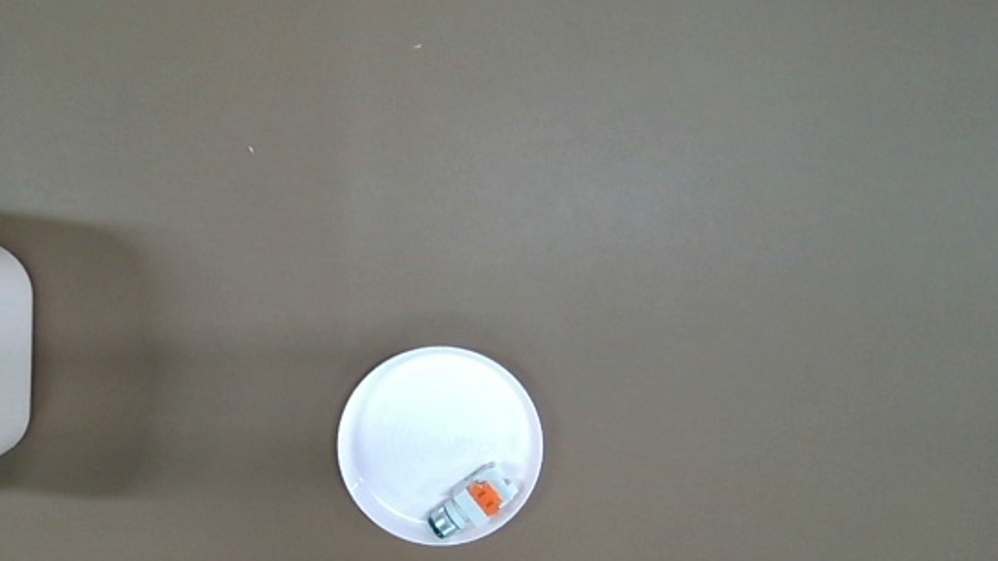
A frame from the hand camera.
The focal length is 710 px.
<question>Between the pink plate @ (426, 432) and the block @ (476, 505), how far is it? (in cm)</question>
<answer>7.9 cm.</answer>
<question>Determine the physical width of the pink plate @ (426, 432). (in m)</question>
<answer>0.184 m.</answer>
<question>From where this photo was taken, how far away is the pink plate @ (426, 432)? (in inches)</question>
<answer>25.4 in.</answer>
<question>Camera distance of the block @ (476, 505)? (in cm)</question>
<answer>63.6 cm.</answer>
